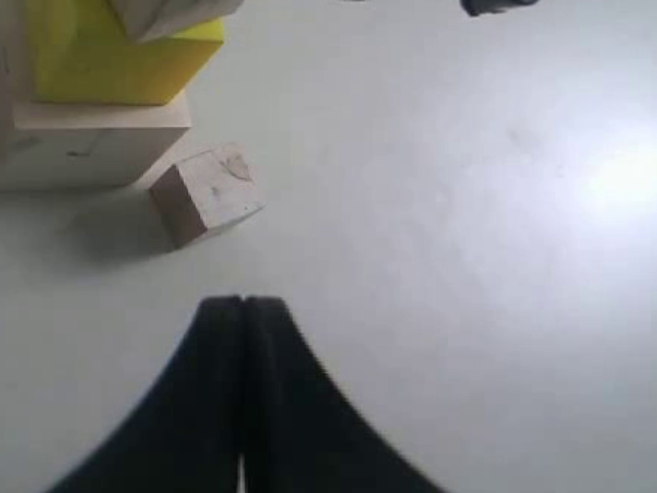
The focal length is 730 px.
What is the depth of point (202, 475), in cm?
6.9
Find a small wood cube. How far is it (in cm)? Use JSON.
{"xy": [206, 193], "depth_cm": 37.7}
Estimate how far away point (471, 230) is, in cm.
50.6
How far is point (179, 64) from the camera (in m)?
0.30
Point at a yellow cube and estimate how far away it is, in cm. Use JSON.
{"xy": [87, 61], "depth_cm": 28.4}
